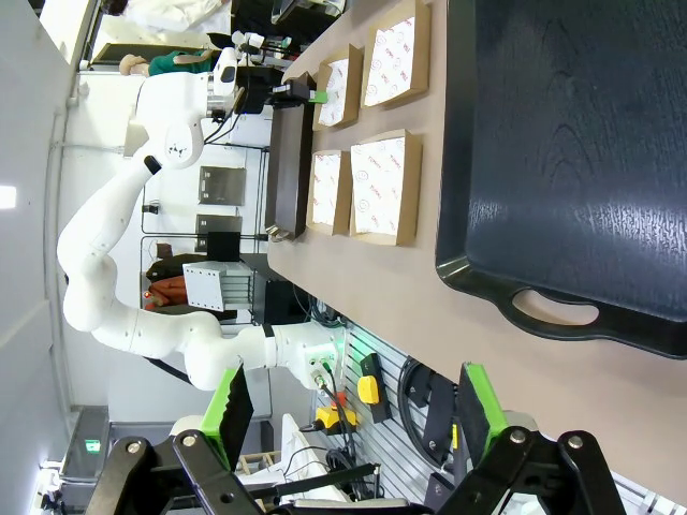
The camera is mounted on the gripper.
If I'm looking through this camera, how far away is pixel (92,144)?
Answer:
It's roughly 3.43 m from the lens.
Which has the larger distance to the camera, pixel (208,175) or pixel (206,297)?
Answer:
pixel (208,175)
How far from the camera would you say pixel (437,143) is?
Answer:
Close to 0.44 m.
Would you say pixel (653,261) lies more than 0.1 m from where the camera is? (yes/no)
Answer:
Yes
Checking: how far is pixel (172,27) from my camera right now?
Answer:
1.75 m, roughly.
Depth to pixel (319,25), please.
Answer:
I'd say 2.16 m.
